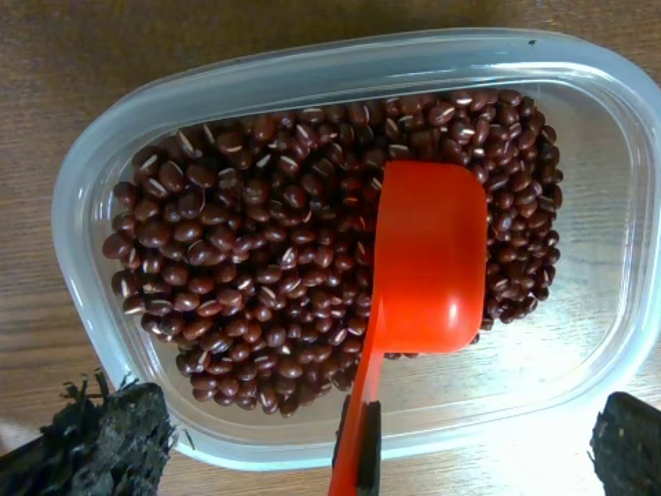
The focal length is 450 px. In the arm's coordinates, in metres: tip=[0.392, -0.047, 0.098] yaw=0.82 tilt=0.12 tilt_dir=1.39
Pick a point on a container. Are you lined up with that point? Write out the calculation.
Container: pixel (532, 379)
Going straight down, the gripper lands at: (374, 305)
Error right in the image ≈ 0.086 m
Error up in the image ≈ -0.080 m
Image right, in the arm's axes = (cos(yaw), sin(yaw)) = (cos(0.82), sin(0.82)) = (0.682, 0.731)
Image up, in the arm's axes = (-sin(yaw), cos(yaw)) = (-0.731, 0.682)
Move = error right × image right + error up × image up = 0.086 × (0.682, 0.731) + (-0.080) × (-0.731, 0.682) = (0.117, 0.008) m
Goal = tip + move = (0.392, -0.047) + (0.117, 0.008) = (0.509, -0.039) m
Length of the move = √(0.117² + 0.008²) = 0.117 m
Lined up (within 0.02 m)? 0.117 ≥ 0.02, so no
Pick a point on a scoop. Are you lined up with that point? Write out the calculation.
Scoop: pixel (430, 243)
Going straight down, the gripper lands at: (374, 305)
Error right in the image ≈ 0.015 m
Error up in the image ≈ 0.025 m
Image right, in the arm's axes = (cos(yaw), sin(yaw)) = (cos(0.82), sin(0.82)) = (0.682, 0.731)
Image up, in the arm's axes = (-sin(yaw), cos(yaw)) = (-0.731, 0.682)
Move = error right × image right + error up × image up = 0.015 × (0.682, 0.731) + 0.025 × (-0.731, 0.682) = (-0.008, 0.028) m
Goal = tip + move = (0.392, -0.047) + (-0.008, 0.028) = (0.384, -0.019) m
Length of the move = √((-0.008)² + 0.028²) = 0.029 m
Lined up (within 0.02 m)? 0.029 ≥ 0.02, so no
